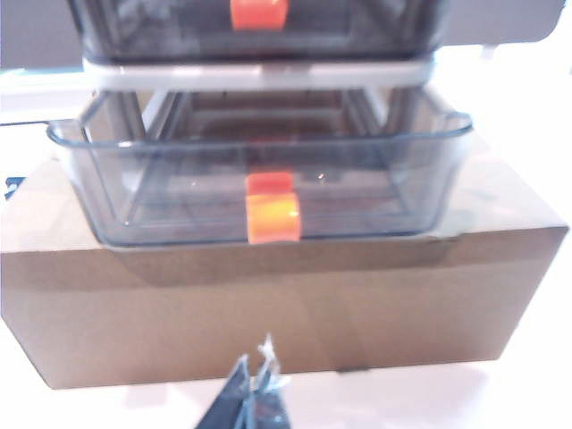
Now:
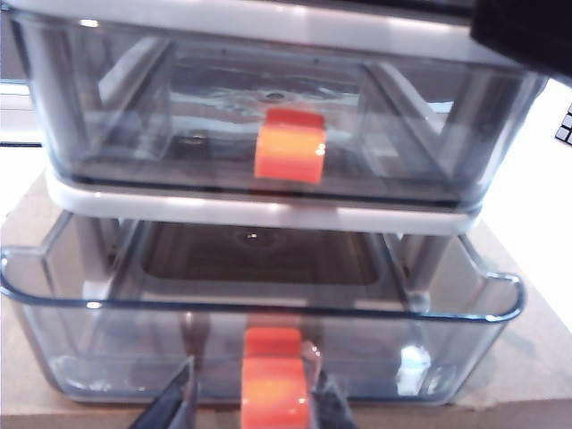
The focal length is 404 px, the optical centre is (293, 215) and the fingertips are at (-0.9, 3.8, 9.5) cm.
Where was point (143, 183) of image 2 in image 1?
[154, 59]
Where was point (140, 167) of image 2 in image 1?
[150, 44]
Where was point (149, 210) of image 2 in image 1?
[160, 82]
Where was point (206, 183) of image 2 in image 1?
[201, 52]
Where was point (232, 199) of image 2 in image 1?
[224, 65]
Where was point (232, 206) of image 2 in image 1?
[224, 71]
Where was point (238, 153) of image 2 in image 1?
[220, 17]
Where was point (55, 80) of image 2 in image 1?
out of view
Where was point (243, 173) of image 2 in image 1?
[227, 36]
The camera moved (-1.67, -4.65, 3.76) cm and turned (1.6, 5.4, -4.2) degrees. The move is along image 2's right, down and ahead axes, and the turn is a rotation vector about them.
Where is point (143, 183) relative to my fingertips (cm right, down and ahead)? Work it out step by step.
Match in image 1: (154, 59)
Lens distortion: small
With the camera's turn undone = (154, 59) rotated by (-1.6, -5.4, 4.2) degrees = (124, 55)
Shift in y = 55 − 183 = -128 px
Pixels from centre = 55 − 215 = -160 px
Depth = (focal length × move down − pixels from centre × move ahead) ÷ shift = (404 × (-4.65) − (-160) × 3.76) ÷ (-128) = (-1878.6 − (-601.6)) ÷ (-128) = -1277 ÷ (-128) = 10.0 cm
Right of the camera = (x − centre x) × depth ÷ focal length = (143 − 293) × 10.0 ÷ 404 = -3.7 cm
Down from the camera = (y − centre y) × depth ÷ focal length = (183 − 215) × 10.0 ÷ 404 = -0.8 cm
Offset = (right, down, depth) − fingertips = (-3.7, -0.8, 10.0) − (-0.9, 3.8, 9.5) = (-2.8, -4.6, 0.5) cm
Between the fingers? no
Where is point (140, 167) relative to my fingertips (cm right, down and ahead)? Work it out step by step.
Match in image 1: (150, 44)
Lens distortion: small
With the camera's turn undone = (150, 44) rotated by (-1.6, -5.4, 4.2) degrees = (121, 39)
Shift in y = 39 − 167 = -128 px
Pixels from centre = 39 − 215 = -176 px
Depth = (focal length × move down − pixels from centre × move ahead) ÷ shift = (404 × (-4.65) − (-176) × 3.76) ÷ (-128) = (-1878.6 − (-661.76)) ÷ (-128) = -1216.84 ÷ (-128) = 9.5 cm
Right of the camera = (x − centre x) × depth ÷ focal length = (140 − 293) × 9.5 ÷ 404 = -3.6 cm
Down from the camera = (y − centre y) × depth ÷ focal length = (167 − 215) × 9.5 ÷ 404 = -1.1 cm
Offset = (right, down, depth) − fingertips = (-3.6, -1.1, 9.5) − (-0.9, 3.8, 9.5) = (-2.7, -4.9, 0.0) cm
Between the fingers? no
